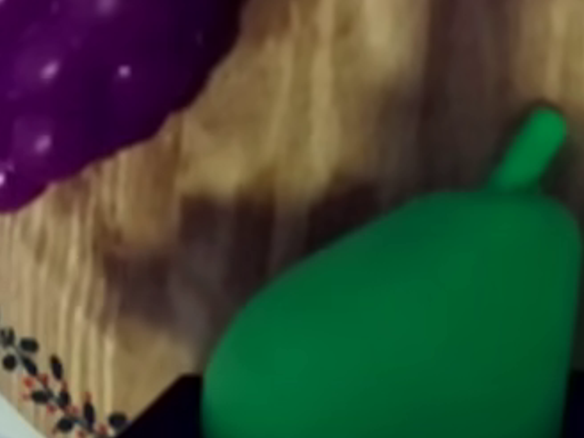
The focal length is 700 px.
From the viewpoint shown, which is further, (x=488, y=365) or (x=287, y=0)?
(x=287, y=0)

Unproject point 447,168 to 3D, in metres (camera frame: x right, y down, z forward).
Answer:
(0.030, -0.010, 0.133)

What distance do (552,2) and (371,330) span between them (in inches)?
2.70

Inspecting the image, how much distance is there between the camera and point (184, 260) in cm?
16.3

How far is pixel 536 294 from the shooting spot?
4.04 inches

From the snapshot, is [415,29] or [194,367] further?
[194,367]

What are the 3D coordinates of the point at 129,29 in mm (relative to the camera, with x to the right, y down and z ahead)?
(-26, -30, 105)

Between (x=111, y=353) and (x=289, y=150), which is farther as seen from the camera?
(x=111, y=353)

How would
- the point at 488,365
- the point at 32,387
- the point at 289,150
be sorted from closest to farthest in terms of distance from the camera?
1. the point at 488,365
2. the point at 289,150
3. the point at 32,387

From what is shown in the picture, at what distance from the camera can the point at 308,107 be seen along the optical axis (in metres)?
0.141

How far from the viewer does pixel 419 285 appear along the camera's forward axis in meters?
0.101

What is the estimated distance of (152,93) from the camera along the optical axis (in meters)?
0.115

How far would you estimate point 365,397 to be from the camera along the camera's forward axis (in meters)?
0.096

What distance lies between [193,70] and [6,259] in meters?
0.094

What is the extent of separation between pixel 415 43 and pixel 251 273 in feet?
0.207

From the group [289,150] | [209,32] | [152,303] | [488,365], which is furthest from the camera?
[152,303]

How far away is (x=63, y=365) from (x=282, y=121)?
0.096 meters

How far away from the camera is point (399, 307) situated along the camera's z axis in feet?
0.326

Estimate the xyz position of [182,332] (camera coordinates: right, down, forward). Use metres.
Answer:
(-0.027, 0.028, 0.169)

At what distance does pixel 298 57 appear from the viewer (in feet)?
0.455

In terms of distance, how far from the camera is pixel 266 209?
0.151 metres

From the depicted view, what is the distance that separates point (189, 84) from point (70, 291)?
80 millimetres

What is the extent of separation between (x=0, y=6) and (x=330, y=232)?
0.266 feet
